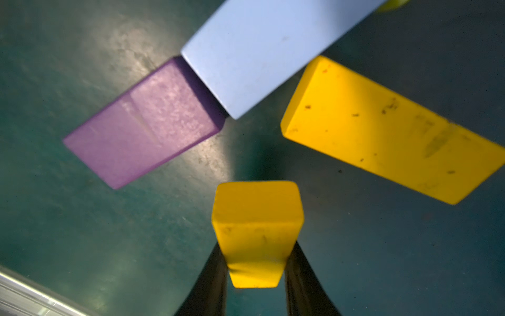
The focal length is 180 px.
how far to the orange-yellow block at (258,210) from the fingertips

4.1 centimetres in a straight line.

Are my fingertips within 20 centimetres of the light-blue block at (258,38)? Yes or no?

yes

